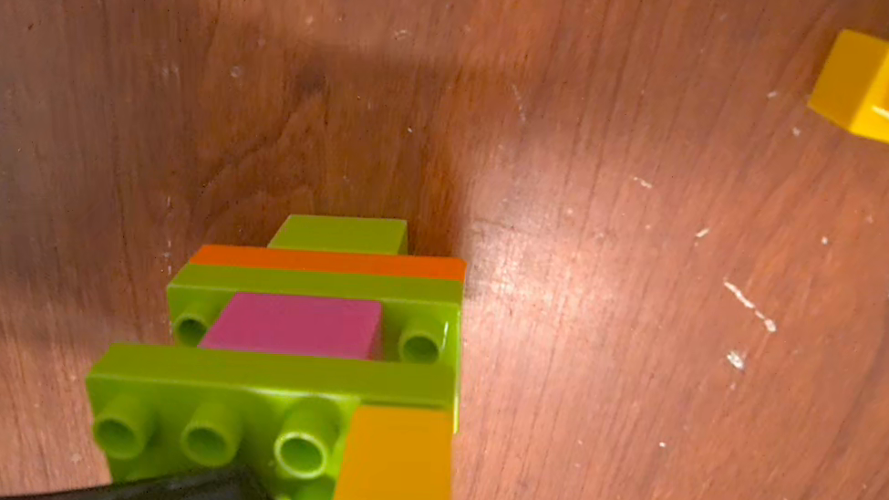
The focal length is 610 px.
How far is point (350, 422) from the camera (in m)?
0.10
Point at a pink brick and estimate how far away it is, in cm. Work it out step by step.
Pixel: (263, 324)
Endpoints: (217, 320), (382, 331)
Size in pixels = √((382 - 217)² + (331 - 320)²) = 165 px
Physical size ≈ 3.1 cm
Depth = focal length × physical size / size in pixels = 610 × 3.1 / 165 = 11.5 cm
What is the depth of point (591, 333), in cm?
16.5
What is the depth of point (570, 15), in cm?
13.5
